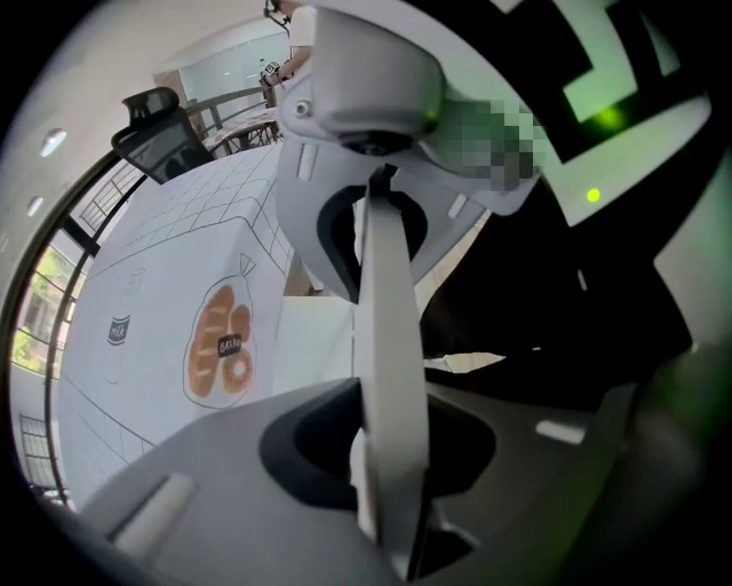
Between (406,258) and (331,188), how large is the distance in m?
0.052

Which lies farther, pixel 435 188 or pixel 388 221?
pixel 388 221

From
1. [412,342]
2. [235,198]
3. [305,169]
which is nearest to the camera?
[305,169]

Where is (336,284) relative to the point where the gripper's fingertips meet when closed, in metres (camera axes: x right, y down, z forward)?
(-0.030, -0.058, 0.002)

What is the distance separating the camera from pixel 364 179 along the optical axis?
60 mm

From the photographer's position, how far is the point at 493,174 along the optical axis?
4.3 cm

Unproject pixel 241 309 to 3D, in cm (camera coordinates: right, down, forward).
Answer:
(-17.1, 2.4, 19.9)

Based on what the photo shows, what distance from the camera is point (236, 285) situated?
0.189 metres

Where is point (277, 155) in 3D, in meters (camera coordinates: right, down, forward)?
(-0.216, -0.319, 0.312)

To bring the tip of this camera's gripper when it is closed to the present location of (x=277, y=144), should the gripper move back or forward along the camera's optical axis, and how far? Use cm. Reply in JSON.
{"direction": "forward", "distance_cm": 23.9}

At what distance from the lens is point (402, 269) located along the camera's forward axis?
9.0cm

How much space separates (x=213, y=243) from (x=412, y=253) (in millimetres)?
252

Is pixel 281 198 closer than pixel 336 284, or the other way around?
pixel 281 198

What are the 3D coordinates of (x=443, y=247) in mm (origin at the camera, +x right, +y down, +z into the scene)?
(40, -24, 88)

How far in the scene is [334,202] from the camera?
0.067 m

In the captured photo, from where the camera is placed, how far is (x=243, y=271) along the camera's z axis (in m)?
0.205

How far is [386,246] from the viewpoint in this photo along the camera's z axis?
3.70 inches

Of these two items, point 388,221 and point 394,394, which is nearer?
point 394,394

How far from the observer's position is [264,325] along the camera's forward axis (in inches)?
10.18

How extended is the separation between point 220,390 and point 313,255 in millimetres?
186

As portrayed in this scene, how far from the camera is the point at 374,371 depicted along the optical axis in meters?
0.071

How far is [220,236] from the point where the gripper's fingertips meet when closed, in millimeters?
260

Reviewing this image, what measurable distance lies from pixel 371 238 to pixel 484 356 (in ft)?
3.522

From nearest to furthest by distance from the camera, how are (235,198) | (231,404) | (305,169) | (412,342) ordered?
(305,169) < (412,342) < (231,404) < (235,198)

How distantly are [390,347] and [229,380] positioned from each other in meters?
0.203

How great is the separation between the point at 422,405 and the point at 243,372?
0.748 feet

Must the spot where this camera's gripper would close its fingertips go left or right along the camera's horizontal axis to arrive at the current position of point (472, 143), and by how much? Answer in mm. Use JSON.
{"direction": "right", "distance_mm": 22}
